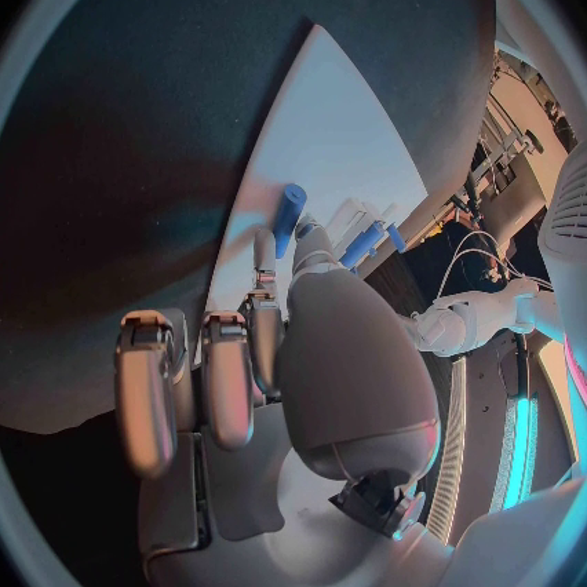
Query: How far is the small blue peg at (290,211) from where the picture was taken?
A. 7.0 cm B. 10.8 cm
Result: B.
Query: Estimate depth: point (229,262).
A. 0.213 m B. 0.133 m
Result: B.
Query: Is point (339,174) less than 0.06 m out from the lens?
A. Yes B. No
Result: B.
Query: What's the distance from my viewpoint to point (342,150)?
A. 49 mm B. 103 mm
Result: B.
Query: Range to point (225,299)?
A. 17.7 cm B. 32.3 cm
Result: A.
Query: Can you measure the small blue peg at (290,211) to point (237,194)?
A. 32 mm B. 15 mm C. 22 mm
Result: A.
